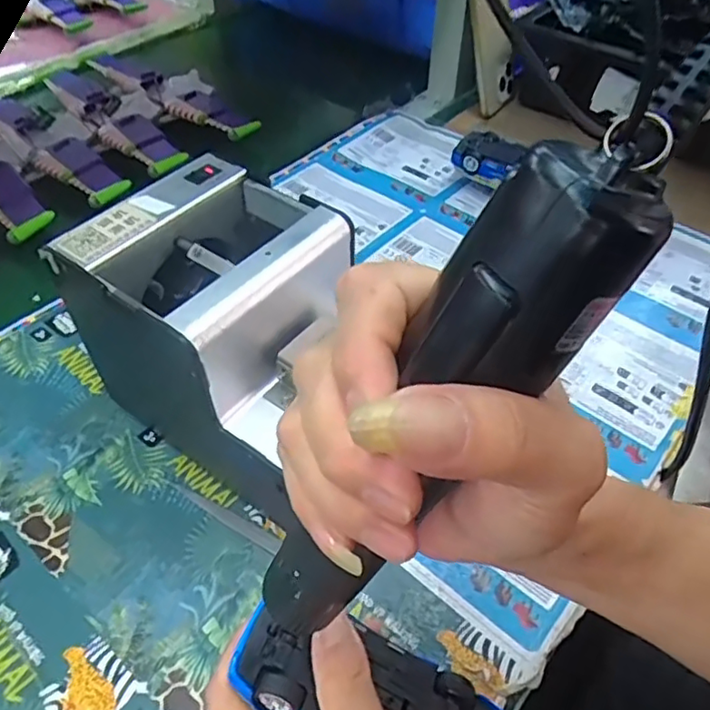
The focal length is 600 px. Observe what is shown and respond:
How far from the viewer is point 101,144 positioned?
64.9 centimetres

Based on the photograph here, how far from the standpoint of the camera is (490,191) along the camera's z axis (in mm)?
601

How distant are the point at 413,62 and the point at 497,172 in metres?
0.336

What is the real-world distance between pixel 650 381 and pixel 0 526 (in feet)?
1.492

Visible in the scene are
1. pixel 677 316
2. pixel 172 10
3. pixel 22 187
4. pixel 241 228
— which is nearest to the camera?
pixel 241 228

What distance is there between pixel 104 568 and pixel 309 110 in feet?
3.117

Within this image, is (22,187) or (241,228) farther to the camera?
(22,187)

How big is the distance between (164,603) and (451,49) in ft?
2.235

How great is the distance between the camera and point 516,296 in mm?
130

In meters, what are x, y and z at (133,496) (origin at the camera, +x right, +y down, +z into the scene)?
(-0.144, 0.092, 0.393)

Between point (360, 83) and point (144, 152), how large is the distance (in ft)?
1.482

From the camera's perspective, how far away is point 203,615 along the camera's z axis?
0.342m

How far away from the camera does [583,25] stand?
70.9 centimetres

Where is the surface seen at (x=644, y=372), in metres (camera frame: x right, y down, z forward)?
(0.217, 0.013, 0.455)

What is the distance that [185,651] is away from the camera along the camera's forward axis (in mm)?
329

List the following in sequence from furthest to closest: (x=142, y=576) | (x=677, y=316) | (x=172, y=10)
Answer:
(x=172, y=10) → (x=677, y=316) → (x=142, y=576)

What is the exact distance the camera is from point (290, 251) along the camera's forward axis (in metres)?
0.328

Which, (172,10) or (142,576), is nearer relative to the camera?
(142,576)

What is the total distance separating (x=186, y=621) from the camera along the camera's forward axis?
1.115 feet

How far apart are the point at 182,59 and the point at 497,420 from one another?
1065mm

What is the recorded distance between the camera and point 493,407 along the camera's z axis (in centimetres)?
13.5

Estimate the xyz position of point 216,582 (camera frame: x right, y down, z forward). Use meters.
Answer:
(-0.081, 0.133, 0.355)

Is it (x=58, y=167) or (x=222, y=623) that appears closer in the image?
(x=222, y=623)
